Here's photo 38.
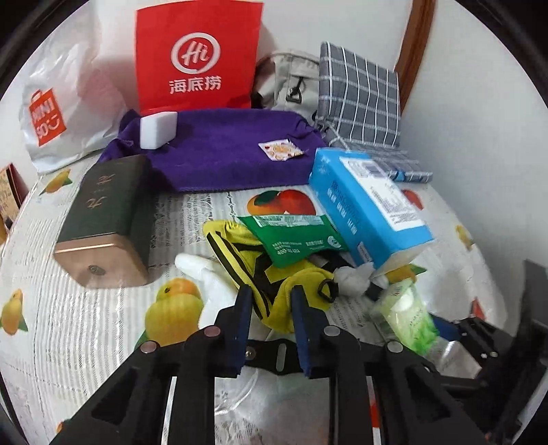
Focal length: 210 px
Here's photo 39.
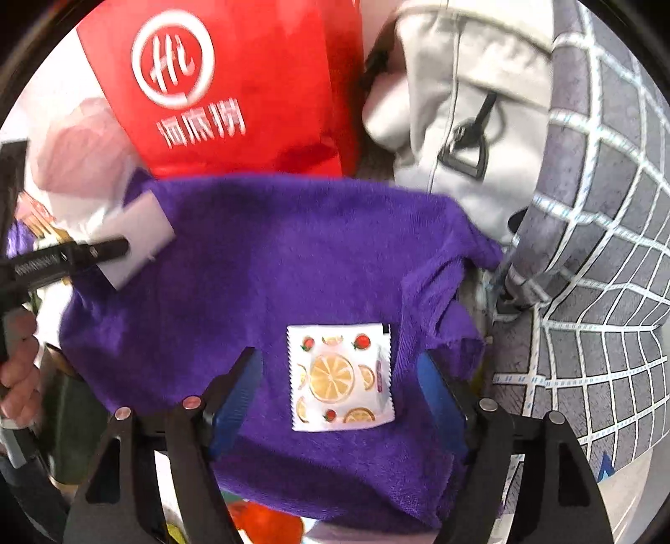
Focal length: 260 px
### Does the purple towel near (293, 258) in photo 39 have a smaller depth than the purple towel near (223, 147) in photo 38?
yes

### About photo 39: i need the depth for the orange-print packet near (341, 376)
roughly 5.5 inches

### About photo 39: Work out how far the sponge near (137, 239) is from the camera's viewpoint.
roughly 6.5 inches

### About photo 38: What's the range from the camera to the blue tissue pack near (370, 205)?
roughly 7.3 inches

